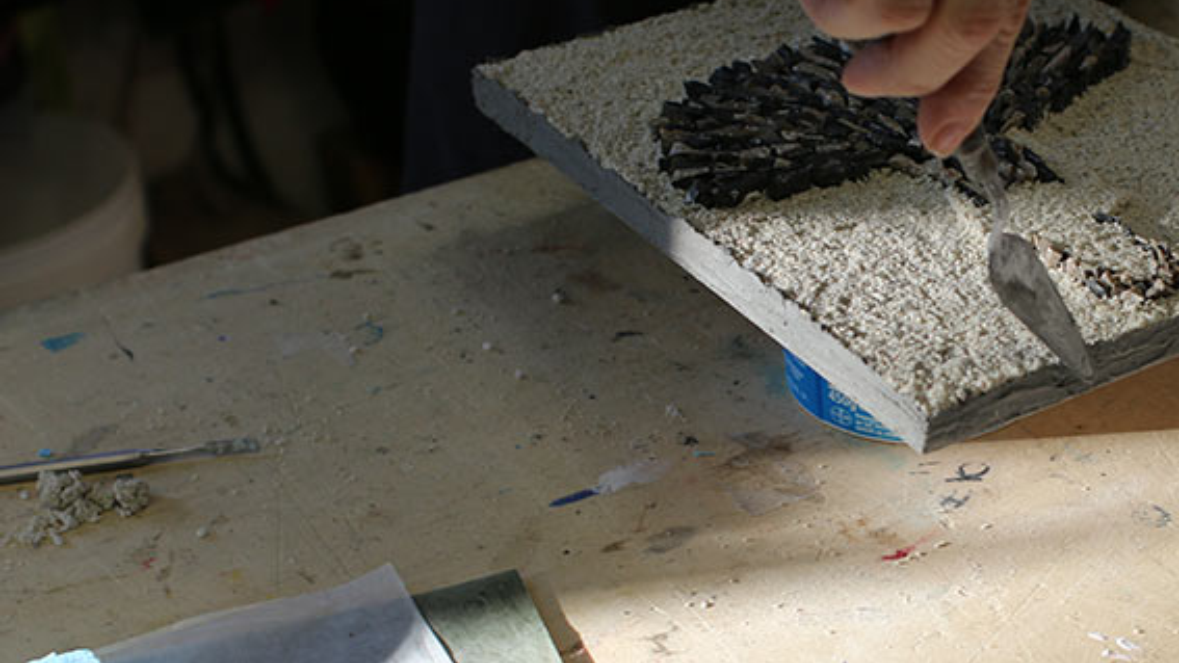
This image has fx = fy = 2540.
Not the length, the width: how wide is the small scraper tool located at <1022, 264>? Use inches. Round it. 1 inch.
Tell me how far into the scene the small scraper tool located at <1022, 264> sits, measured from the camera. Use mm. 1041 millimeters.
